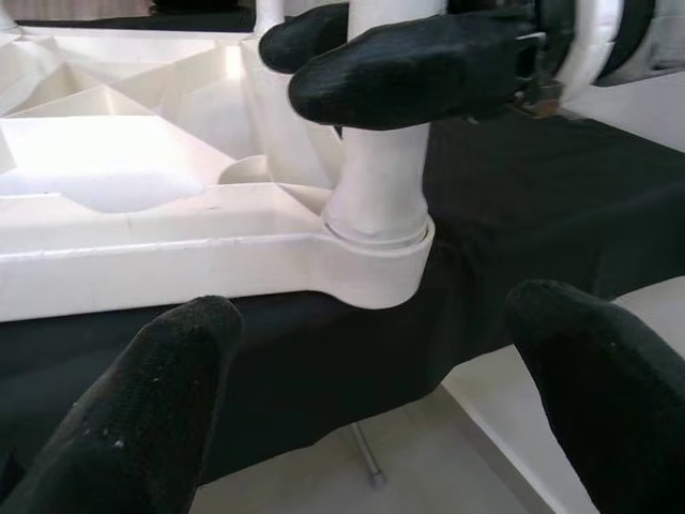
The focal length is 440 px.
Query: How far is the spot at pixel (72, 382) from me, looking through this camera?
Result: Around 199 mm
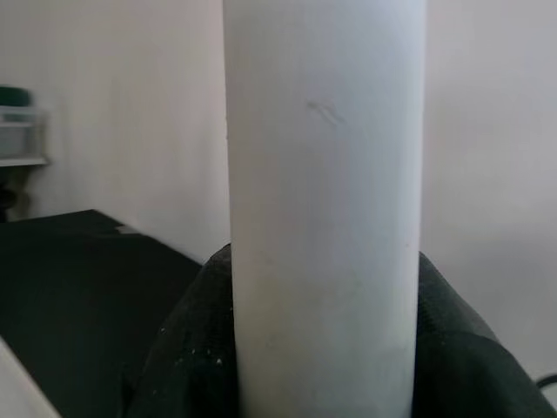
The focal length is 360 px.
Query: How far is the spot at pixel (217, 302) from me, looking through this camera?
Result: Around 66 mm
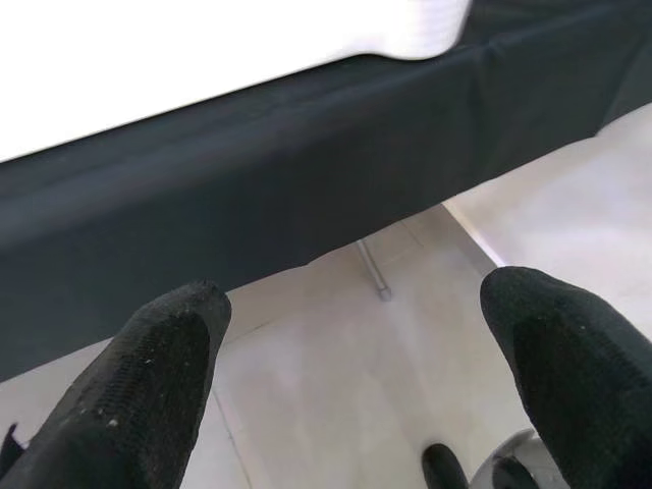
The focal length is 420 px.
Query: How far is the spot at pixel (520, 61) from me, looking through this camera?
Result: Around 254 mm
